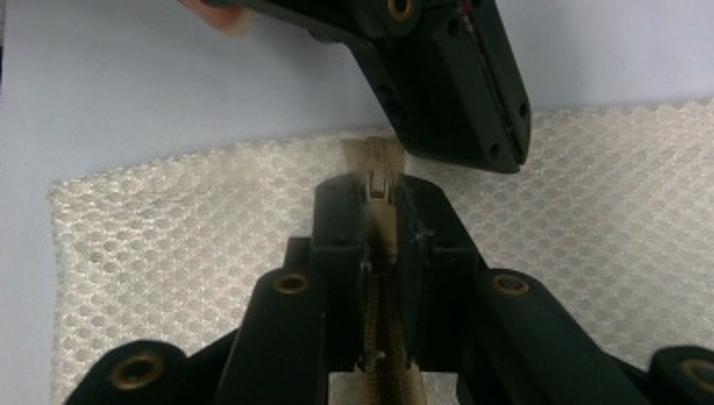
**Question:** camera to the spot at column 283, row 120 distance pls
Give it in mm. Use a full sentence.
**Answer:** The depth of the spot at column 283, row 120 is 123 mm.

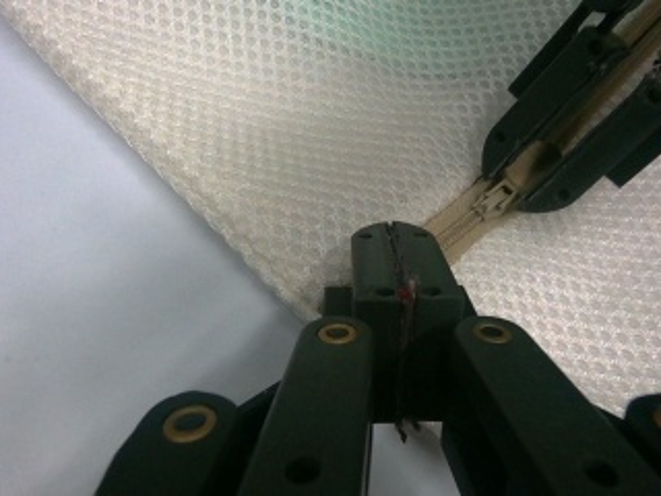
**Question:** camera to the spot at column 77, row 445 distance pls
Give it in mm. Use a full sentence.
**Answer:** The depth of the spot at column 77, row 445 is 97 mm.

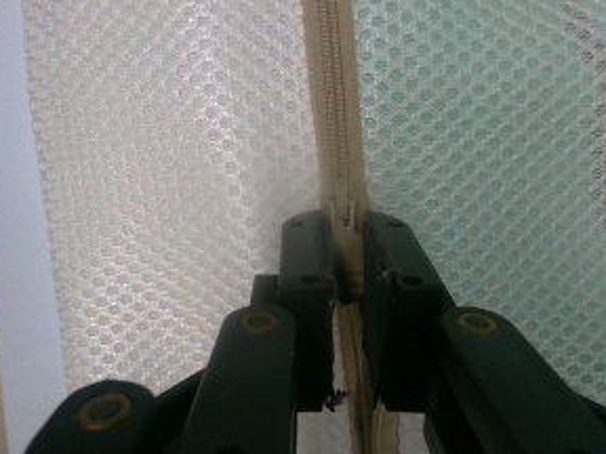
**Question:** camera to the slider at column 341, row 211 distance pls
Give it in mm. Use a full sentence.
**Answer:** The depth of the slider at column 341, row 211 is 103 mm.

